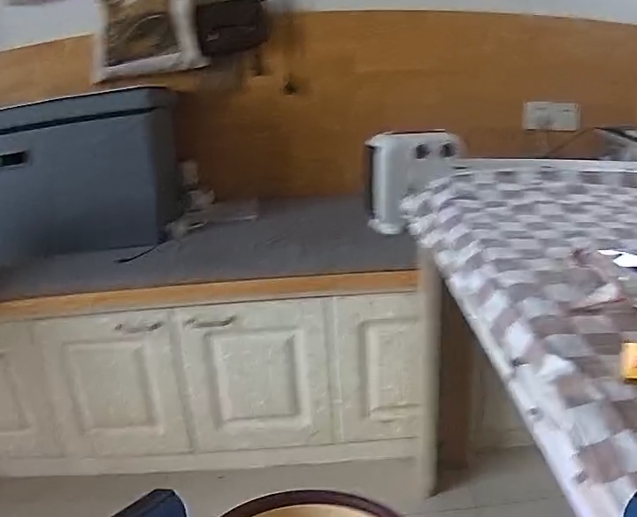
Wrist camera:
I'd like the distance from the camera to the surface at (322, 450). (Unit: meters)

1.562 meters

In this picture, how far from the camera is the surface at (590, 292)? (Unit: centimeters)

60.9 centimeters

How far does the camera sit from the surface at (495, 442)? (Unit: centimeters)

156.4 centimeters

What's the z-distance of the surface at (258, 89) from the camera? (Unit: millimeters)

1843 millimeters

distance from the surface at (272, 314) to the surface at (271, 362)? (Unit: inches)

4.8 inches

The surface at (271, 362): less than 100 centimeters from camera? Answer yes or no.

no

